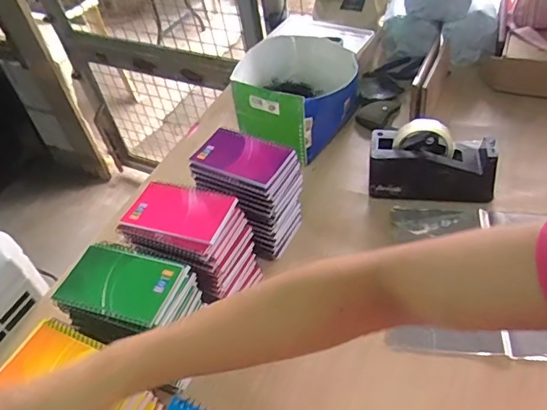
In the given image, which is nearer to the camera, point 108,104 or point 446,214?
point 446,214

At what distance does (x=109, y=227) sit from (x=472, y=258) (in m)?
2.30

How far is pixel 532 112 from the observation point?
1.00m

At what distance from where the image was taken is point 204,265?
25.01 inches

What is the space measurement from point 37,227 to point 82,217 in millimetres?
212

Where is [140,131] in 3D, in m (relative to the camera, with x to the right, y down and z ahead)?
(-0.649, -0.362, 2.429)

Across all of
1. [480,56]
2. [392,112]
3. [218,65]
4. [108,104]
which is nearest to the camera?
[392,112]

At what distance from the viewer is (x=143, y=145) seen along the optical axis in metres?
2.50

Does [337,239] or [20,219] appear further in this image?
[20,219]

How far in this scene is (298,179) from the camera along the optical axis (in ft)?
2.44

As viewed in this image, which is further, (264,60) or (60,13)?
(60,13)

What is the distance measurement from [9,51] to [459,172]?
2.29 metres

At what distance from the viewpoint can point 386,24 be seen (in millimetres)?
1221

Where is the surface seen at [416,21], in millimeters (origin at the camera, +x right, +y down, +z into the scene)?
(343, -441, 1157)

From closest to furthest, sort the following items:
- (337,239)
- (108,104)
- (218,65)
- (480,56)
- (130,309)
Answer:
1. (130,309)
2. (337,239)
3. (480,56)
4. (218,65)
5. (108,104)

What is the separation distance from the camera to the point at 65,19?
2.08 metres

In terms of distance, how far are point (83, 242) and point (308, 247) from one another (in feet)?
5.83

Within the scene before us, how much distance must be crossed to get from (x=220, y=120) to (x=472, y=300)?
817mm

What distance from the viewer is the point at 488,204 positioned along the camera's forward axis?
0.83 m

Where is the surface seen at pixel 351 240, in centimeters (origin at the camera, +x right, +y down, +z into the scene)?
(12.7, 5.8, 79.3)

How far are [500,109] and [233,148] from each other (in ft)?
2.06

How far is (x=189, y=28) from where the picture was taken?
1733 mm

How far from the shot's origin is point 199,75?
6.134 feet
